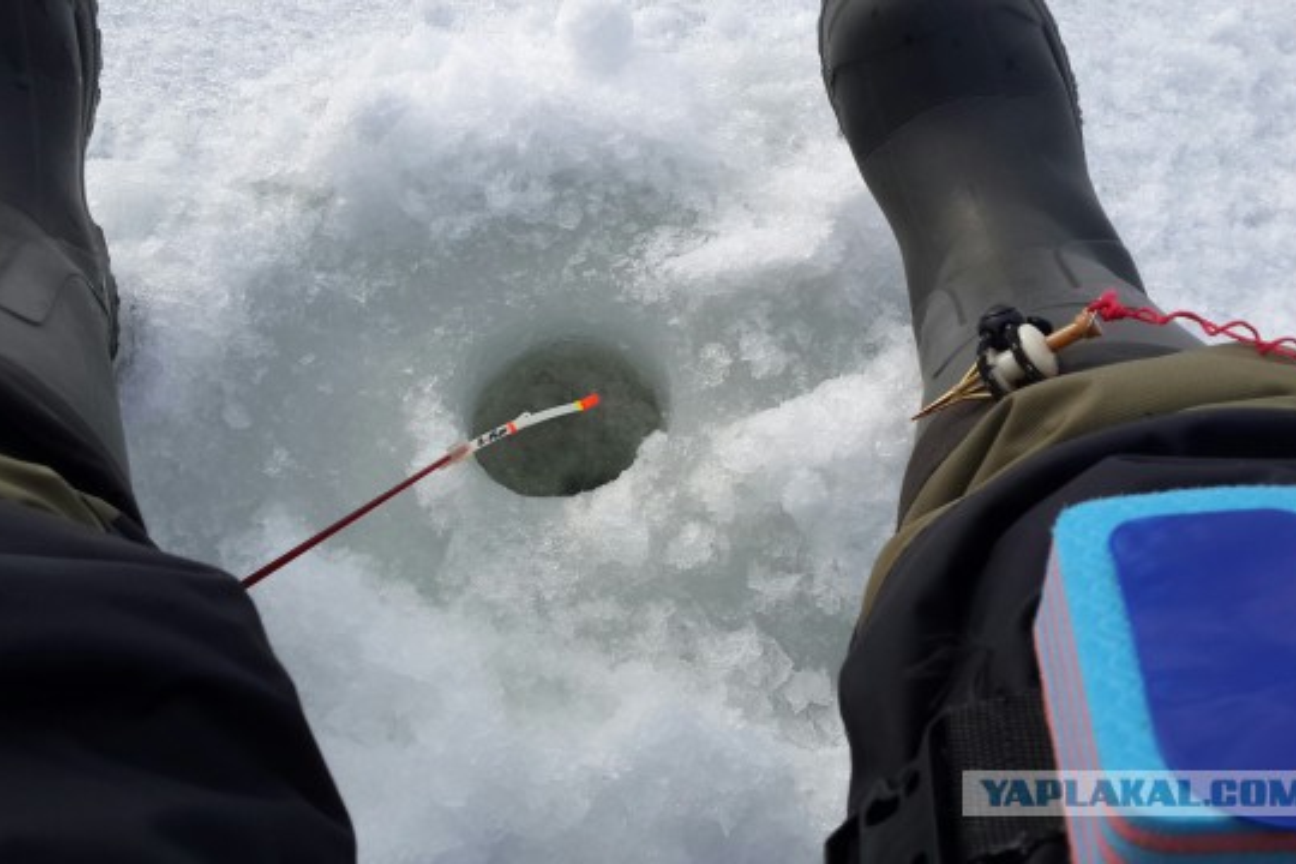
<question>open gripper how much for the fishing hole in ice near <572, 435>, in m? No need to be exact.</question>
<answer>I'd estimate 0.11 m.</answer>
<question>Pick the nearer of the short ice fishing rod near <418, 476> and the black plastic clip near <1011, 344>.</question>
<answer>The black plastic clip.</answer>
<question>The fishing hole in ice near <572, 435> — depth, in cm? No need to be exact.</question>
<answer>Maybe 97 cm.</answer>
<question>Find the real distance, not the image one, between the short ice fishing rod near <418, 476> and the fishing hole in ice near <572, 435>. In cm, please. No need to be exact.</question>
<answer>Straight line: 13 cm.</answer>
